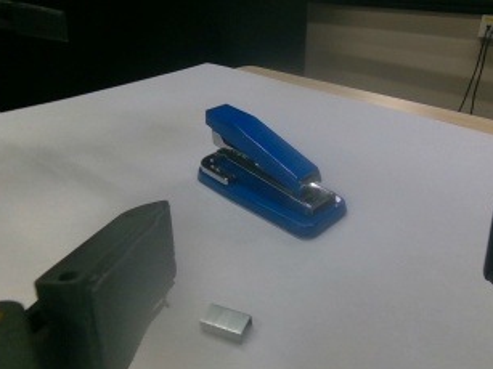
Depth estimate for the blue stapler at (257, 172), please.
0.271 m.

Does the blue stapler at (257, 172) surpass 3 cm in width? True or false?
True.

